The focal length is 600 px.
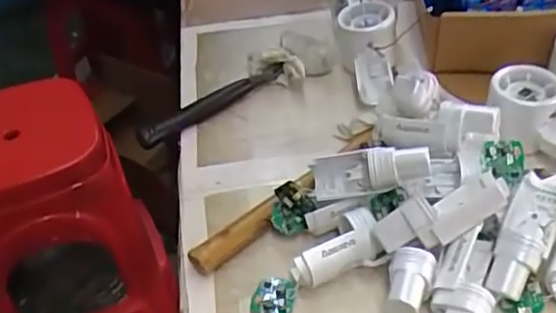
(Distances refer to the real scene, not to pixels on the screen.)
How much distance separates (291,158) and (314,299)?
153mm

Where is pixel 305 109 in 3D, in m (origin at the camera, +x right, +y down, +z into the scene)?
(0.027, -0.047, 0.599)

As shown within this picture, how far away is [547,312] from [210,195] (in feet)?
0.896

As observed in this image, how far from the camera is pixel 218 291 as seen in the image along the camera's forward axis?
1.452ft

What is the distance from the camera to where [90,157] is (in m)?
0.931

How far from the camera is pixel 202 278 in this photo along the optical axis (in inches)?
17.59

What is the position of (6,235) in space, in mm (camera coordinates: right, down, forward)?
(-421, 123, 933)

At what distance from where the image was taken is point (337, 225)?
1.505 feet

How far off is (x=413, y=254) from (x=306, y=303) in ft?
0.275

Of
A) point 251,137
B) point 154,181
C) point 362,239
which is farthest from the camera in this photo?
point 154,181

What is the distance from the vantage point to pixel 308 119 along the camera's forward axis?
57.8 centimetres

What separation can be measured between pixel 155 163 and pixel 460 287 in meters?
1.258

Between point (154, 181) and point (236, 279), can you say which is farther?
point (154, 181)

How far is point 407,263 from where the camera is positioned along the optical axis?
400 mm

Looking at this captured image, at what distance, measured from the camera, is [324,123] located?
0.573m

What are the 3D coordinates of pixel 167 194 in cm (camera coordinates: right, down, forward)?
(-24.3, 8.4, 132.7)

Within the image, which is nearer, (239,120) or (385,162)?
(385,162)

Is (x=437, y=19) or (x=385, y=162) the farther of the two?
(x=437, y=19)

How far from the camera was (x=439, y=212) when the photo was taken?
0.426 metres

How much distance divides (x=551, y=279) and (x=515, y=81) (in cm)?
19.6

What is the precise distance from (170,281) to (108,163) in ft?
0.969

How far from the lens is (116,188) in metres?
0.983

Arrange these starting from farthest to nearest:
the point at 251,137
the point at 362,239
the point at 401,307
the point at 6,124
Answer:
the point at 6,124, the point at 251,137, the point at 362,239, the point at 401,307
